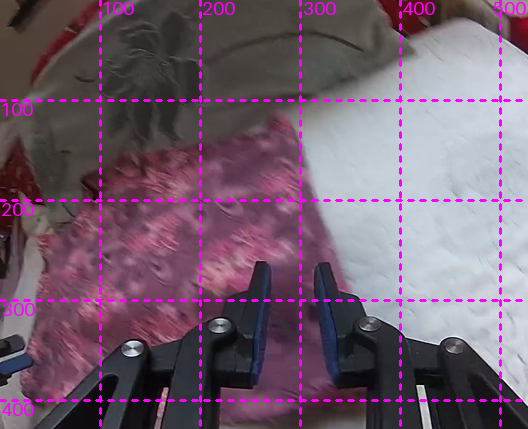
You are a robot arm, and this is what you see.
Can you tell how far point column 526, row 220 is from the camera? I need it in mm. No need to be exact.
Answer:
The camera is separated from point column 526, row 220 by 126 millimetres.
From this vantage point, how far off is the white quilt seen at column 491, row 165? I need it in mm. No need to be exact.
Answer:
The white quilt seen at column 491, row 165 lies at roughly 158 millimetres from the camera.
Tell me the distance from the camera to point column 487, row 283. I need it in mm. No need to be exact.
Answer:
The picture puts point column 487, row 283 at a depth of 126 millimetres.
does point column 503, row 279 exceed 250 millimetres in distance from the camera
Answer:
no
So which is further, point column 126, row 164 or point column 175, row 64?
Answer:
Of the two, point column 126, row 164 and point column 175, row 64, the farther is point column 126, row 164.
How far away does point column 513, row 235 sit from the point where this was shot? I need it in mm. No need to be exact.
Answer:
The camera sees point column 513, row 235 at a depth of 128 millimetres.
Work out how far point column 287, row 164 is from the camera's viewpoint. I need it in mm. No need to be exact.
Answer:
The estimated depth of point column 287, row 164 from the camera is 236 millimetres.
